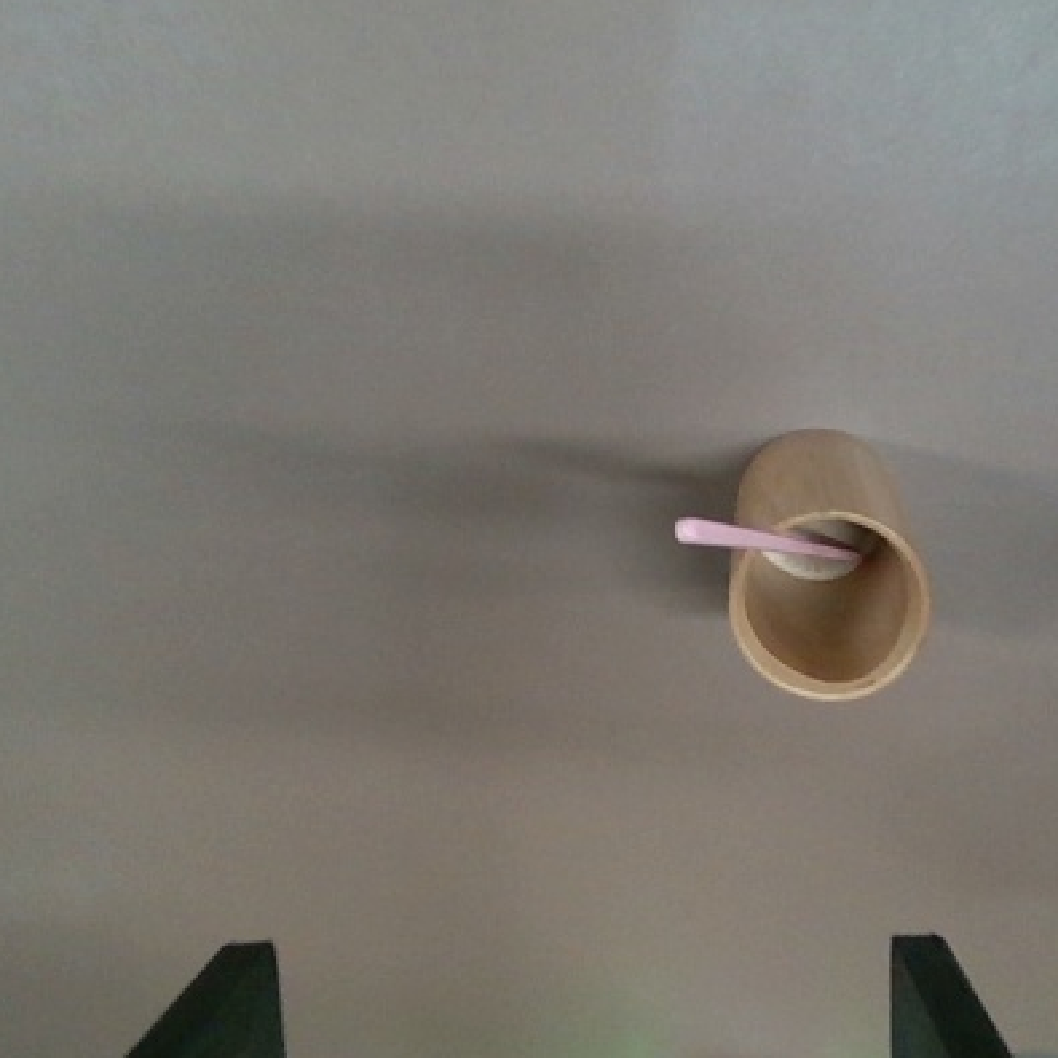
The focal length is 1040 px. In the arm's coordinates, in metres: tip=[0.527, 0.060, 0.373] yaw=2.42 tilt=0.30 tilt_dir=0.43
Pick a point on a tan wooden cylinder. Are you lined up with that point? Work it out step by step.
Tan wooden cylinder: at (828, 638)
Spot straight below the gripper: (724, 404)
Error right in the image ≈ 0.052 m
Error up in the image ≈ -0.086 m
Image right, in the arm's axes = (cos(yaw), sin(yaw)) = (cos(2.42), sin(2.42)) = (-0.751, 0.661)
Image up, in the arm's axes = (-sin(yaw), cos(yaw)) = (-0.661, -0.751)
Move = error right × image right + error up × image up = 0.052 × (-0.751, 0.661) + (-0.086) × (-0.661, -0.751) = (0.018, 0.099) m
Goal = tip + move = (0.527, 0.060) + (0.018, 0.099) = (0.545, 0.159) m
Length of the move = √(0.018² + 0.099²) = 0.101 m
Lined up (within 0.02 m)? 0.101 ≥ 0.02, so no
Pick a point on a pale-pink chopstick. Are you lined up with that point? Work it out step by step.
Pale-pink chopstick: at (697, 531)
Spot straight below the gripper: (724, 404)
Error right in the image ≈ -0.003 m
Error up in the image ≈ -0.018 m
Image right, in the arm's axes = (cos(yaw), sin(yaw)) = (cos(2.42), sin(2.42)) = (-0.751, 0.661)
Image up, in the arm's axes = (-sin(yaw), cos(yaw)) = (-0.661, -0.751)
Move = error right × image right + error up × image up = -0.003 × (-0.751, 0.661) + (-0.018) × (-0.661, -0.751) = (0.014, 0.012) m
Goal = tip + move = (0.527, 0.060) + (0.014, 0.012) = (0.541, 0.072) m
Length of the move = √(0.014² + 0.012²) = 0.018 m
Lined up (within 0.02 m)? 0.018 < 0.02, so yes
